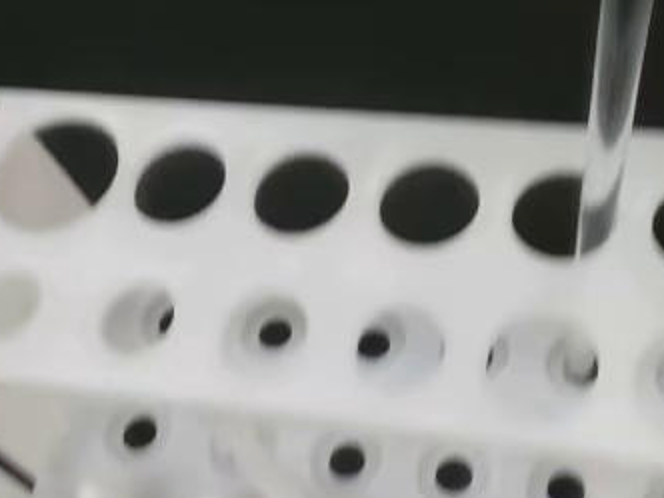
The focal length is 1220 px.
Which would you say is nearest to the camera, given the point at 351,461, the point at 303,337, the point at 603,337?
the point at 603,337

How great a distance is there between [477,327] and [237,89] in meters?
0.177

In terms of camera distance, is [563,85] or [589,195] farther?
[563,85]

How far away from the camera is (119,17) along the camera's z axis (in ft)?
1.371

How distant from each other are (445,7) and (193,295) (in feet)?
0.564

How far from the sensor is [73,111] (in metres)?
0.289

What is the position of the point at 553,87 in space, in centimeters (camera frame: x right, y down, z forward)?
(6.7, -4.9, 36.7)

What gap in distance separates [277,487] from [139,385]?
0.056 m

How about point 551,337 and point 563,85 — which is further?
point 563,85

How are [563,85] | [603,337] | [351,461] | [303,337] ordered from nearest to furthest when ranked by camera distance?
[603,337], [303,337], [351,461], [563,85]

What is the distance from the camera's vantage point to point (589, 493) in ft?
0.990

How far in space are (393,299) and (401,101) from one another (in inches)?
5.57

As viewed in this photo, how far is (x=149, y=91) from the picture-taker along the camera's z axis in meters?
0.400

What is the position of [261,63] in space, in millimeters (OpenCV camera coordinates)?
(-23, -61, 396)

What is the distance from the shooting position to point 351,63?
0.388 m

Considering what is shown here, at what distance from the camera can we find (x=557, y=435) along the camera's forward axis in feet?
0.742

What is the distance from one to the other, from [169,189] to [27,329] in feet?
0.284

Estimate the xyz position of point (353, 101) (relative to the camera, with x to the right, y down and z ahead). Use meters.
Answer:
(0.006, -0.047, 0.381)

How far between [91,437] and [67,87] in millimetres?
128

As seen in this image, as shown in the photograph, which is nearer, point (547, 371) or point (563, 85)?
point (547, 371)

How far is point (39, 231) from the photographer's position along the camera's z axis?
275mm

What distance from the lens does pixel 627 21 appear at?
0.200 meters

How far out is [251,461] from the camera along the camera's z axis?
0.277 meters
